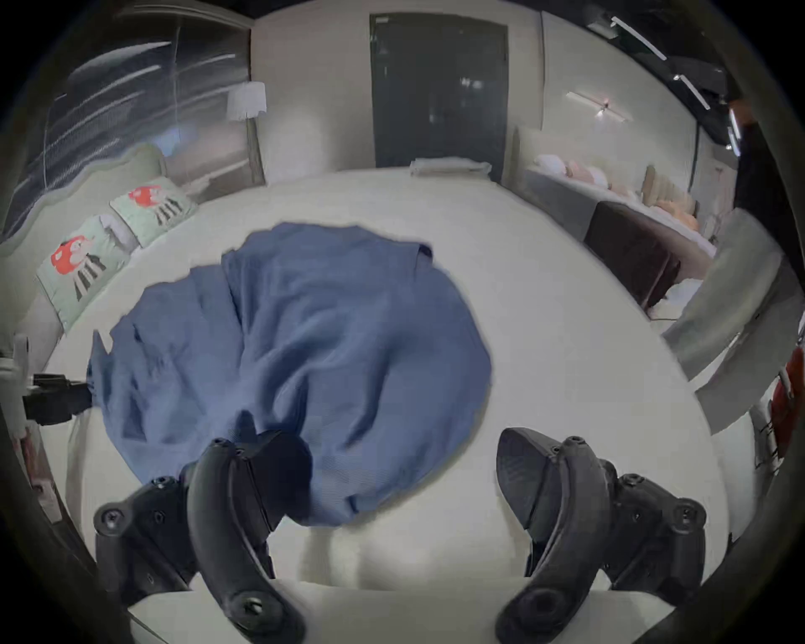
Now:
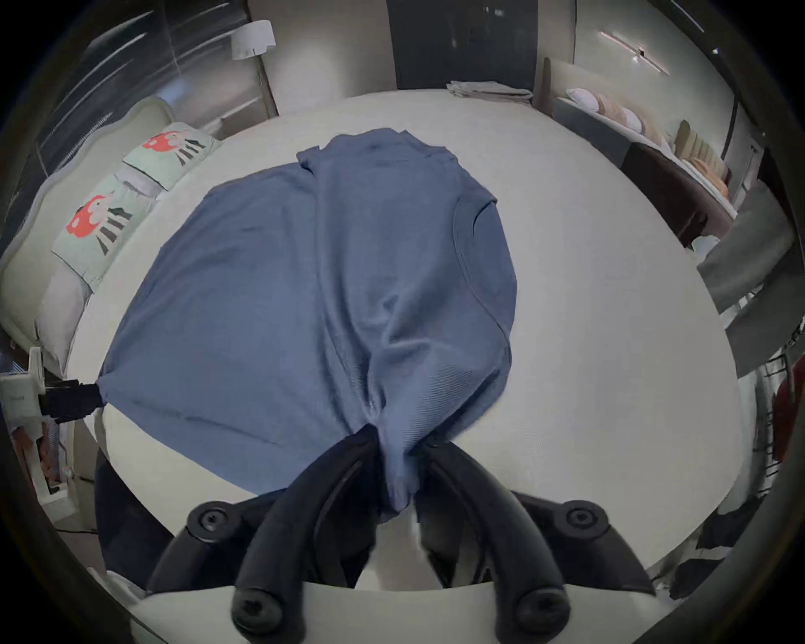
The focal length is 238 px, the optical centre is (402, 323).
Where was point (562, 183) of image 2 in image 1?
[486, 280]
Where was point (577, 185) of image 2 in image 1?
[508, 279]
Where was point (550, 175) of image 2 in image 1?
[473, 271]
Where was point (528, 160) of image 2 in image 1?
[451, 253]
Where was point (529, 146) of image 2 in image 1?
[462, 231]
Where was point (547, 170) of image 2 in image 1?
[472, 264]
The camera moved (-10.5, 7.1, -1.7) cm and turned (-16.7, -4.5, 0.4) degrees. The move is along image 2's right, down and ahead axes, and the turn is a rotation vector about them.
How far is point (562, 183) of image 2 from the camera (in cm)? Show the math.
Match in image 1: (486, 280)
Lens distortion: too large to triangulate
Estimated depth ≈ 24.0 cm
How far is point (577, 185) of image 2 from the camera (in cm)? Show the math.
Match in image 1: (508, 279)
Lens distortion: too large to triangulate
Estimated depth ≈ 23.9 cm
